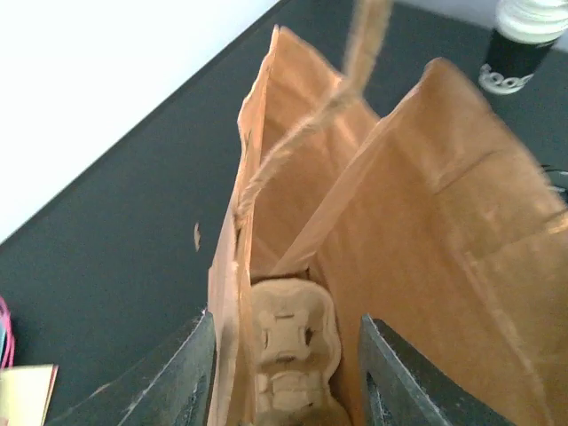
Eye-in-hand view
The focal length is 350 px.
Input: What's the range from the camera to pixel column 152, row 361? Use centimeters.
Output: 6.5
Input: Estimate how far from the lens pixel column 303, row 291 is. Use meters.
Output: 0.368
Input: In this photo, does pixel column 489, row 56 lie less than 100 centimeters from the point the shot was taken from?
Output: yes
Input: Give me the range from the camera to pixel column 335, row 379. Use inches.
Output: 13.4
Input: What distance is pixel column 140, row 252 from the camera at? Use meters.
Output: 0.471
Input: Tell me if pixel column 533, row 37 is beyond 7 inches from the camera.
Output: yes
